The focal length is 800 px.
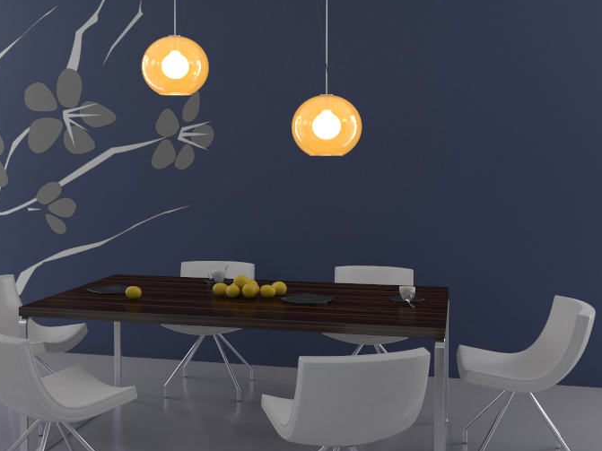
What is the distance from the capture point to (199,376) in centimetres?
554

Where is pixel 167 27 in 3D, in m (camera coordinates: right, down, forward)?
(-0.98, -1.46, 5.76)

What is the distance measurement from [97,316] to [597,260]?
130 inches

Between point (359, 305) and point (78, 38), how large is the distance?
10.8ft

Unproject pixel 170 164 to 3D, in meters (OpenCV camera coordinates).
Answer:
(-0.97, -0.45, 5.85)

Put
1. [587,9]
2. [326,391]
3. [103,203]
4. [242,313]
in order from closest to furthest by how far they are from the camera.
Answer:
[326,391] → [242,313] → [587,9] → [103,203]

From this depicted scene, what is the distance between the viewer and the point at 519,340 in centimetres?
547

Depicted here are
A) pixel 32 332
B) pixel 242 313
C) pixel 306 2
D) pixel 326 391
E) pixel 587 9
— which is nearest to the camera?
pixel 326 391

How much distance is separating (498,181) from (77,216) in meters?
3.11

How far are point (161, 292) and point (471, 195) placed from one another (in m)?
2.30

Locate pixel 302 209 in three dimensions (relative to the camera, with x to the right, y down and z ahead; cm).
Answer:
(1, -12, 568)

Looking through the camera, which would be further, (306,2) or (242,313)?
(306,2)

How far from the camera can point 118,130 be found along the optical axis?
19.4 ft

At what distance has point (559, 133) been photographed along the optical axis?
530 cm

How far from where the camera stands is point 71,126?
19.6 ft

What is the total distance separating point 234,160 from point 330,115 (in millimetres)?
1957

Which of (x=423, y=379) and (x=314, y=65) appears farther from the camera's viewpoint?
(x=314, y=65)

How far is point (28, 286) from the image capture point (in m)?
6.16

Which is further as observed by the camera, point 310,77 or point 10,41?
point 10,41

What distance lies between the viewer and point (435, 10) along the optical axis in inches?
212

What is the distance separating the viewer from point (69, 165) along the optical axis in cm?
601

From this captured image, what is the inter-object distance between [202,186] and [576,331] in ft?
9.75

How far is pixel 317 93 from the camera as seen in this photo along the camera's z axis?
5590mm
